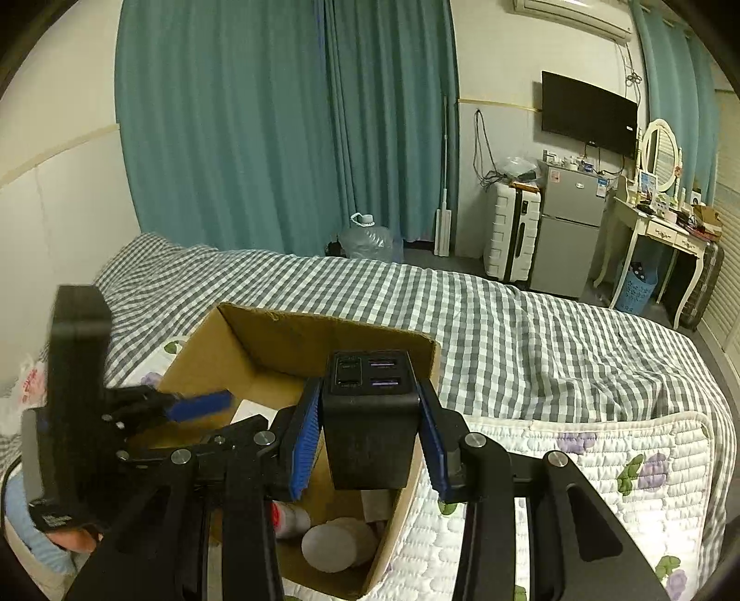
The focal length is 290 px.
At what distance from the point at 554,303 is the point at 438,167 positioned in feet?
5.74

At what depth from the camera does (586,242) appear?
4.264 feet

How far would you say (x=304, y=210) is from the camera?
68.08 inches

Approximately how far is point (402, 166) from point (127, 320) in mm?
1972

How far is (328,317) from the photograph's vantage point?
0.761ft

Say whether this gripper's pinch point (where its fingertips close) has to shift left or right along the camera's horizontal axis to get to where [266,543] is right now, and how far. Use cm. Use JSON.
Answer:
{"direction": "left", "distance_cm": 2.2}

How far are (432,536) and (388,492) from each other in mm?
64

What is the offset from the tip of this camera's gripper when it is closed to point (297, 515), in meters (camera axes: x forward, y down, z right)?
(0.053, 0.130, -0.060)

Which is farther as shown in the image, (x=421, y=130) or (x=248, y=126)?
(x=421, y=130)

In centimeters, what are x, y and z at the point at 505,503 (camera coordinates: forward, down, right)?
(4.9, 4.4, 3.1)

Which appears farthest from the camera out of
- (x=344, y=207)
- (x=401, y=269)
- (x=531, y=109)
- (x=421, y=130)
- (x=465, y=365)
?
(x=344, y=207)

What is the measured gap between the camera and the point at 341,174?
2.02 m

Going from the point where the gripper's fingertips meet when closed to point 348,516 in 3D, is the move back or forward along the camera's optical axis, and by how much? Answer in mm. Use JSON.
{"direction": "forward", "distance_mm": 72}

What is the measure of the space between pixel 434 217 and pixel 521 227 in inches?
30.28

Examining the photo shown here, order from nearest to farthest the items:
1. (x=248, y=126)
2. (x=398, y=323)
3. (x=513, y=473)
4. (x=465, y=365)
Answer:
1. (x=513, y=473)
2. (x=465, y=365)
3. (x=398, y=323)
4. (x=248, y=126)

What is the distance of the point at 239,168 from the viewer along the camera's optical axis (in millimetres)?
1142

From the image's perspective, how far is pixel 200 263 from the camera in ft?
1.90

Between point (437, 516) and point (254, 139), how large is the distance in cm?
156.6

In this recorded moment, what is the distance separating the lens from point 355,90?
1639 mm

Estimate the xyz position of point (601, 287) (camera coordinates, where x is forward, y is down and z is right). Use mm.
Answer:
(1571, -167, 1695)

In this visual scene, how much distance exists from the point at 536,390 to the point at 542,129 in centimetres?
186.0

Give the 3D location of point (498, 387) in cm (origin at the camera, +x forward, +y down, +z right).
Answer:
(28.4, 8.5, 14.1)

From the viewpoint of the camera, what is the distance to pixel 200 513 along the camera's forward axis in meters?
0.05

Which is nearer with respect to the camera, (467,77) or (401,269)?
(401,269)

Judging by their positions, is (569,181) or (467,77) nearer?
(569,181)

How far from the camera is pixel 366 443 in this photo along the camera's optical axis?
10.8 cm

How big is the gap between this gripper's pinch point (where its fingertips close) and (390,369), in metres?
0.02
